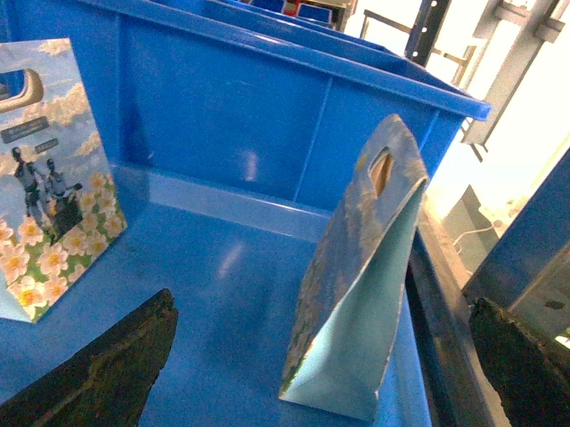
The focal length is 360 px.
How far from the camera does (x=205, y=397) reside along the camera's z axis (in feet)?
0.703

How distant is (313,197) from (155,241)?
163mm

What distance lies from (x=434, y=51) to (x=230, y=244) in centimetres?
68.7

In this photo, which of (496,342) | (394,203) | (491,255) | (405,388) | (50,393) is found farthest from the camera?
(491,255)

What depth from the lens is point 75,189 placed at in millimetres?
262

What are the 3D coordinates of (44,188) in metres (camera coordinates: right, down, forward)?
(-0.163, -0.022, 0.233)

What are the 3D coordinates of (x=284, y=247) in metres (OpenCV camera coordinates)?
(-0.007, 0.027, 0.356)

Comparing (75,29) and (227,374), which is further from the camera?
(75,29)

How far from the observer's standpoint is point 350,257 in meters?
0.186

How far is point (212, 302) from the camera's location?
0.280 metres

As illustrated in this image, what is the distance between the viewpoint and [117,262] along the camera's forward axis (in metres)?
0.291

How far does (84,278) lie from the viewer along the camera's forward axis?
0.268 meters

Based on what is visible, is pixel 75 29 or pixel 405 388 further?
pixel 75 29

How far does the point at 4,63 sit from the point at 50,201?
8.5 centimetres

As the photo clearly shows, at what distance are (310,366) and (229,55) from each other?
26.1 cm

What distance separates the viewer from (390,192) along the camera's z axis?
16.7 centimetres

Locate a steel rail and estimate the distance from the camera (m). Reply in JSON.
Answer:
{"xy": [436, 294], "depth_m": 0.311}

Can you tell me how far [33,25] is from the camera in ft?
1.031
